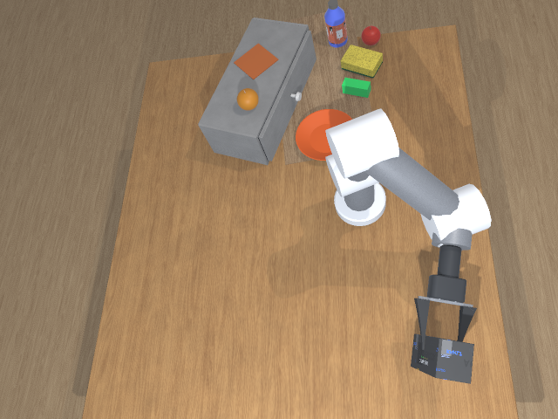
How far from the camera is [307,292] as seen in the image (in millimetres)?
1334

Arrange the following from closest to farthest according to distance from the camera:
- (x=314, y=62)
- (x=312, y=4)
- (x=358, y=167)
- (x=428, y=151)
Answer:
(x=358, y=167)
(x=428, y=151)
(x=314, y=62)
(x=312, y=4)

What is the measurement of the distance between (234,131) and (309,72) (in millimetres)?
369

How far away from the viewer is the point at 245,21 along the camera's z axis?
9.110ft

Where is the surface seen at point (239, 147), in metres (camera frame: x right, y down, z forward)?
(-0.116, -0.180, 1.498)

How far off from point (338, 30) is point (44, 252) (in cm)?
167.2

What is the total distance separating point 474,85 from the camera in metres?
2.30

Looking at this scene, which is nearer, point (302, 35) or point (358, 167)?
point (358, 167)

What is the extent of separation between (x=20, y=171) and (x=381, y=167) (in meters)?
2.22

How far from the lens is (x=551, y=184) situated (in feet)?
6.65

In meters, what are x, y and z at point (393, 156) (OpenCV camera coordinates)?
(0.226, -0.104, 1.010)

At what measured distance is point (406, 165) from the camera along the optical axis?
103.0 centimetres

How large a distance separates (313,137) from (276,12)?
1487 millimetres

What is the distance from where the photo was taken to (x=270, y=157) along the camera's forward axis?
150.7 centimetres

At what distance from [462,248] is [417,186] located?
0.19m

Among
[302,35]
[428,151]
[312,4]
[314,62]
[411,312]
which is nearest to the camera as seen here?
[411,312]

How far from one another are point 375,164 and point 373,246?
39.2cm

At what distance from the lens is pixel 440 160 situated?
142.5cm

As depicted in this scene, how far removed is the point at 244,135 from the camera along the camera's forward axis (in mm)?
1417

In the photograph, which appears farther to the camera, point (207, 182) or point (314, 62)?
point (314, 62)

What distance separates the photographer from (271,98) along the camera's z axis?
1.46 metres

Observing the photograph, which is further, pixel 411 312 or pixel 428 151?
pixel 428 151

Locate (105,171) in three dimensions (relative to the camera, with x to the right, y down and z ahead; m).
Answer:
(-0.849, -0.186, 2.513)
